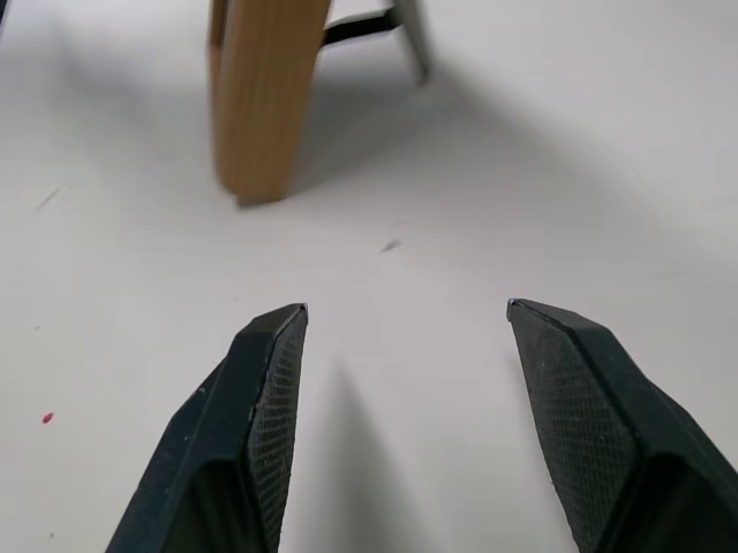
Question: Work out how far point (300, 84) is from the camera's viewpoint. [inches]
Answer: Around 6.0 in.

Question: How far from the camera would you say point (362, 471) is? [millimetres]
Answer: Around 103 mm.

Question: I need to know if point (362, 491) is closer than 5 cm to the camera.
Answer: Nope.

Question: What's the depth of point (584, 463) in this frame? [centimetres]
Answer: Around 7.1 cm.

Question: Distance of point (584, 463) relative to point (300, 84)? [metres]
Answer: Around 0.136 m.

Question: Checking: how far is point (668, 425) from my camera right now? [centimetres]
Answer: Around 6.0 cm.

